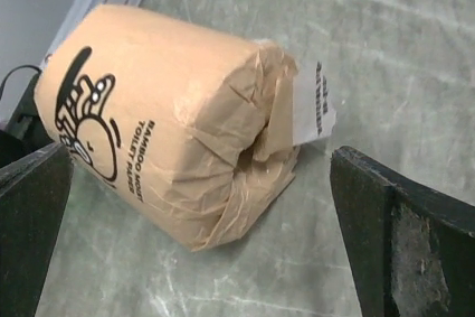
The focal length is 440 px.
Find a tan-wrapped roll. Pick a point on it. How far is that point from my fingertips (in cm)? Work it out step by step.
Where the fingertips would meet: pixel (208, 149), depth ~ 14.9 cm
Tan-wrapped roll: pixel (172, 108), depth ~ 18.3 cm
Ahead = object depth - fingertip depth = 18.3 - 14.9 = 3.4 cm
Right of the fingertips ~ -1.5 cm
Down from the fingertips ~ -1.3 cm
Total distance = sqrt(ahead**2 + right**2 + down**2) = sqrt(3.4**2 + (-1.5)**2 + (-1.3)**2) = 3.9 cm
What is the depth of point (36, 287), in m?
0.12
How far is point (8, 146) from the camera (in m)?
0.33
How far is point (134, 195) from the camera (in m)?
0.20
